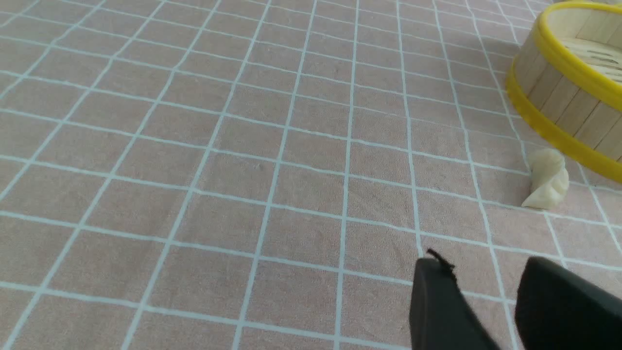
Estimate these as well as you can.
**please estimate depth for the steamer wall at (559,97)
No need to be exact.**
Roughly 14 inches

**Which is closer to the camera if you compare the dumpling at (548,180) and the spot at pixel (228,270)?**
The spot at pixel (228,270)

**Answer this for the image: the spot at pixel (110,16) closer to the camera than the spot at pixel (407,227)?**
No

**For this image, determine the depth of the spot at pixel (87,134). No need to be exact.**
Roughly 11 inches

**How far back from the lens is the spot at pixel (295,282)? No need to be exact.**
Roughly 9 inches

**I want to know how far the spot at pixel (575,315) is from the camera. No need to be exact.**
Roughly 4 inches

